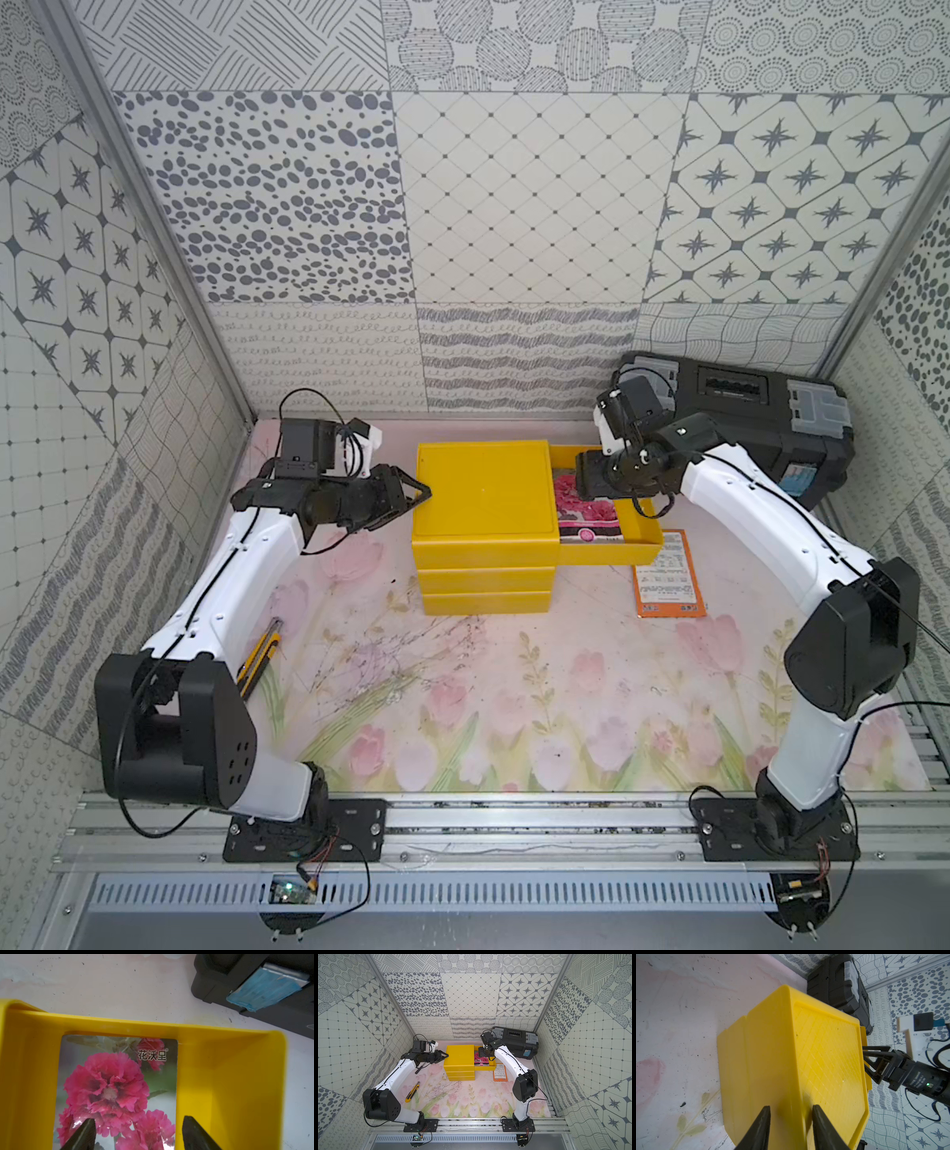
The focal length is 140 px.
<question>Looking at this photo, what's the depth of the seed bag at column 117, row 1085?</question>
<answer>12.6 cm</answer>
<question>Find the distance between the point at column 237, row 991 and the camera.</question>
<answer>19.3 cm</answer>
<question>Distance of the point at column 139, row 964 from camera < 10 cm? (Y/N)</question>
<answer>N</answer>
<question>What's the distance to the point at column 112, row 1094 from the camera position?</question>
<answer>12.6 cm</answer>
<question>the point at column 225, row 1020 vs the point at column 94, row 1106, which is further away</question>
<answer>The point at column 225, row 1020</answer>
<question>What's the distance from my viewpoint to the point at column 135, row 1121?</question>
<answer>13.0 cm</answer>
